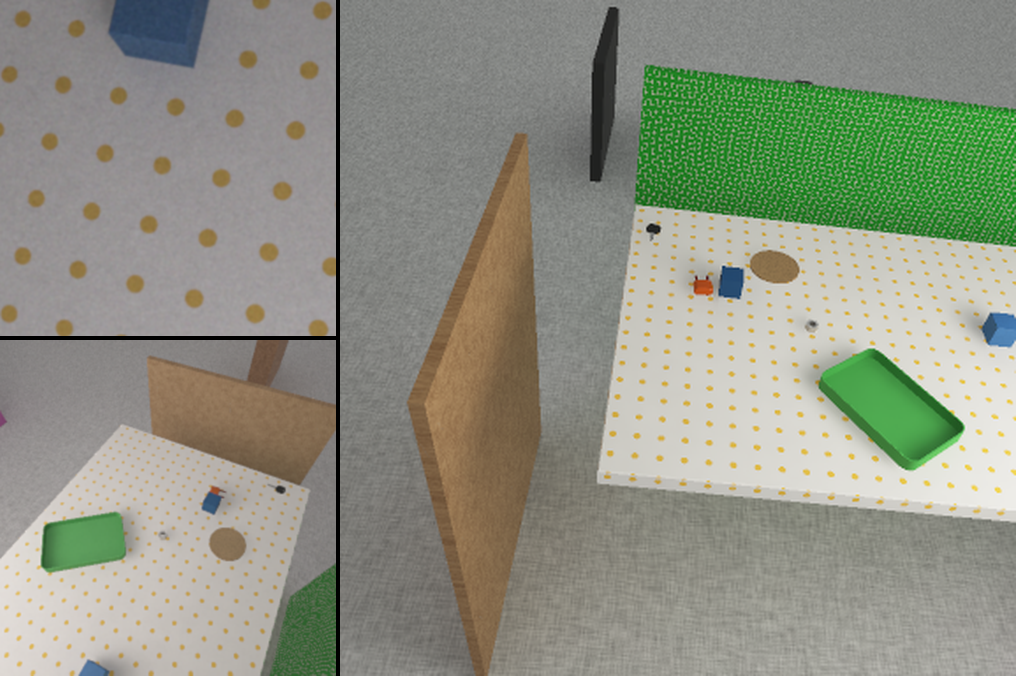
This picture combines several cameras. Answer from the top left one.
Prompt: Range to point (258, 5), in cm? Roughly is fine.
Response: Close to 34 cm.

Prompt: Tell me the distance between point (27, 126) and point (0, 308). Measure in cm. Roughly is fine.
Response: Roughly 10 cm.

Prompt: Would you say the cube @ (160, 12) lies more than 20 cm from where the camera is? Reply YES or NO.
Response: YES

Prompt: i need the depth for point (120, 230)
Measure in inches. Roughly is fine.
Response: 13 in, roughly.

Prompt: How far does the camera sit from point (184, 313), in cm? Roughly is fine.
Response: The depth is 33 cm.

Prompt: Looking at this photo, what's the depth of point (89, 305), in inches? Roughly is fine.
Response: It's roughly 13 in from the lens.

